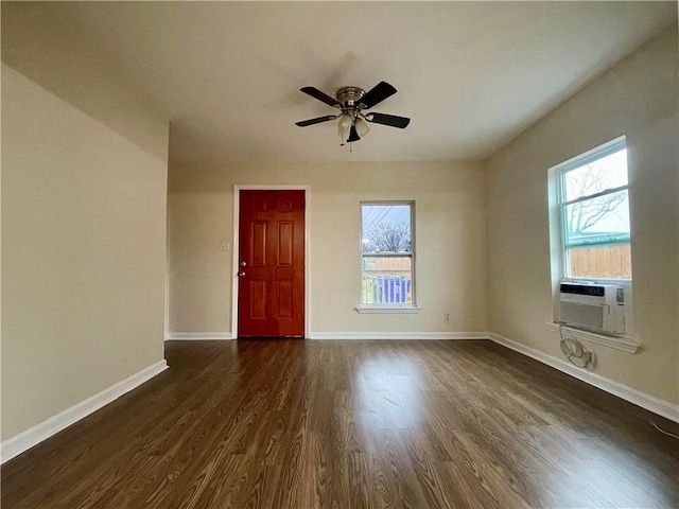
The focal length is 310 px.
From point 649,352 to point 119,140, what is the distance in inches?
158

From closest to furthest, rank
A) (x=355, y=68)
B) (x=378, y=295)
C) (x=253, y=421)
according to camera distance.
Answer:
(x=253, y=421) → (x=355, y=68) → (x=378, y=295)

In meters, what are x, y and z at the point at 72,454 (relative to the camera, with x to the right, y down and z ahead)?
(-1.34, 1.00, 1.56)

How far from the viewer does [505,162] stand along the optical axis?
3805mm

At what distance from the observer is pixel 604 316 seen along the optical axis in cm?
240

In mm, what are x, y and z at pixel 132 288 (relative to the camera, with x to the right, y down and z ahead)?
(-1652, 275, 2479)

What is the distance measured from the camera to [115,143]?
7.53 ft

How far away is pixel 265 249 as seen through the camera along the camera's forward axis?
431cm

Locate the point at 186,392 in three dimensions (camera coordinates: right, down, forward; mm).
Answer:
(-1159, 1046, 2352)

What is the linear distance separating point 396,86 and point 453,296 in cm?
285

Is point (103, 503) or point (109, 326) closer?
point (103, 503)

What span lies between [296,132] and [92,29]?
178 centimetres

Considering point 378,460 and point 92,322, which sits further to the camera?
point 92,322

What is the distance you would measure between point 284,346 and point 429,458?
259 centimetres

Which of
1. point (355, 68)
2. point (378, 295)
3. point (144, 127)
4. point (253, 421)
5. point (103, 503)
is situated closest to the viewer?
point (103, 503)

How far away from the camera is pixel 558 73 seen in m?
2.33

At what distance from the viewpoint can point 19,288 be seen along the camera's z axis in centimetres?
158

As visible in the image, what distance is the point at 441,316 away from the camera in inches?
167

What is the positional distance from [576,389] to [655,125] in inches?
75.4

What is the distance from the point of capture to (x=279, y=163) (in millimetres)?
4324

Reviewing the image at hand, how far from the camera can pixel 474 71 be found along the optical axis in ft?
7.54

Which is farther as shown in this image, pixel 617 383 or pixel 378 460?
pixel 617 383

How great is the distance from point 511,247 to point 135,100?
4042 millimetres
